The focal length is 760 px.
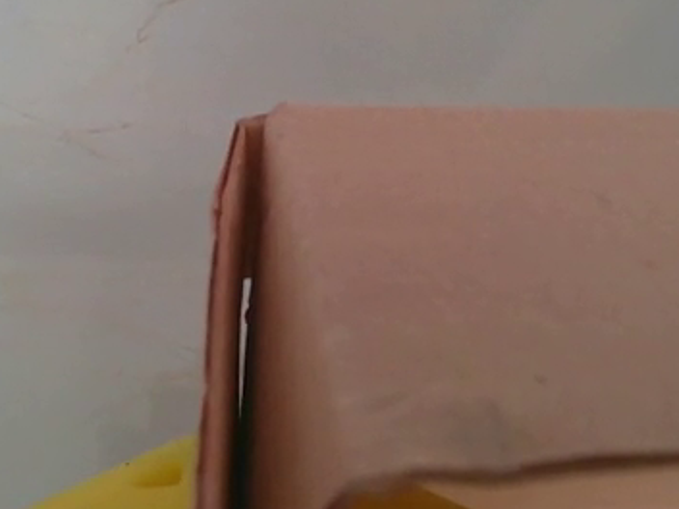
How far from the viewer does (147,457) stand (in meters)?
0.085

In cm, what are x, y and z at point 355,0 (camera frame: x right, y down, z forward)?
(0.3, -5.3, 15.7)

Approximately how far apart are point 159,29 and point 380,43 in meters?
0.045

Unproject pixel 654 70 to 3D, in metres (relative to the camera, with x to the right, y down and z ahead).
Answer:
(0.065, -0.039, 0.165)

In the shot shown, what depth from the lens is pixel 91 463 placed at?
0.409 feet

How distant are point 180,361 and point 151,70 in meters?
0.057

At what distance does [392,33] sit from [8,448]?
10.8 centimetres

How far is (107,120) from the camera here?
0.458ft

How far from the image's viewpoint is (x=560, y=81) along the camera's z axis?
160 mm

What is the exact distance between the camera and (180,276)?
5.32 inches

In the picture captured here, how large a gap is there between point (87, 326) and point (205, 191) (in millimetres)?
33

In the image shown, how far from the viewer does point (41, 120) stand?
0.137 metres

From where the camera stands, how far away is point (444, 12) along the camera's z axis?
160 millimetres

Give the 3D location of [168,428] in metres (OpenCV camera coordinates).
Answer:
(-0.029, 0.030, 0.128)

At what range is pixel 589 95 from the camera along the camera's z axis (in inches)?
6.33

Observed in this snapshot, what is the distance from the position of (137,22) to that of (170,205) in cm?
3.9

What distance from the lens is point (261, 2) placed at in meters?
0.152
